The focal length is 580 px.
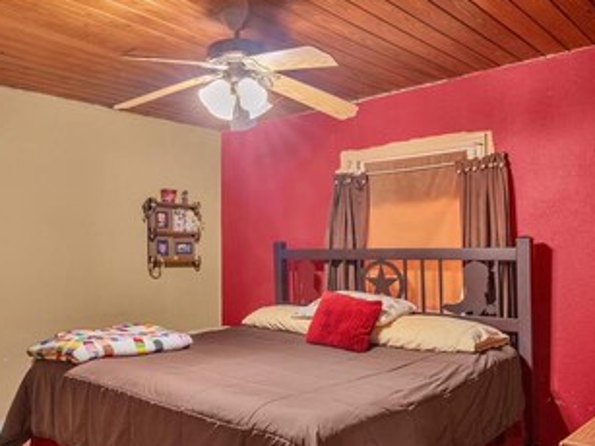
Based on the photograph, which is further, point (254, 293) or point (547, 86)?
point (254, 293)

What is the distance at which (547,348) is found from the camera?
10.5 feet

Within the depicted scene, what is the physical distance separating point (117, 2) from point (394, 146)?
2008 millimetres

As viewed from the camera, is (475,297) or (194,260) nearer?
(475,297)

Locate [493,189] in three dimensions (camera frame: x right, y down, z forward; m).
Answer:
(1.11, -0.19, 3.36)

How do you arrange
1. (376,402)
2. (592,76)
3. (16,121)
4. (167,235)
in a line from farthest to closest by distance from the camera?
(167,235)
(16,121)
(592,76)
(376,402)

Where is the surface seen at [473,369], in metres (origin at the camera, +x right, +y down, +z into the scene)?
(0.80, 0.67, 2.61)

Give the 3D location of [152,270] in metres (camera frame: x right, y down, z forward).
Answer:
(-1.12, 0.37, 4.41)

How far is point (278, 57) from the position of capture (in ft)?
7.80

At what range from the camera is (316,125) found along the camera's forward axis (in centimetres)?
433

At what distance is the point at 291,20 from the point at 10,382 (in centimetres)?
281

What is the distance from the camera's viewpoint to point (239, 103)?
8.68 ft

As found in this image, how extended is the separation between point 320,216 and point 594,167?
72.1 inches

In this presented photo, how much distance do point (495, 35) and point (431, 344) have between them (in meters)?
1.56

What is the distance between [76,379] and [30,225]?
1631 mm

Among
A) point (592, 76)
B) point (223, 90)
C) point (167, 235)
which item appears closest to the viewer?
point (223, 90)

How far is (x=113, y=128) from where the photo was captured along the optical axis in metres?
4.22

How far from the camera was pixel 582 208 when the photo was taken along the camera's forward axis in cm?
312

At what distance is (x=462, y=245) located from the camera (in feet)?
11.5

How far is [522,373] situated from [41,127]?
3306 mm

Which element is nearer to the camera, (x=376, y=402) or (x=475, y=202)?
(x=376, y=402)

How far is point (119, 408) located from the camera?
224 centimetres

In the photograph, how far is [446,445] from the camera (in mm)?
2235
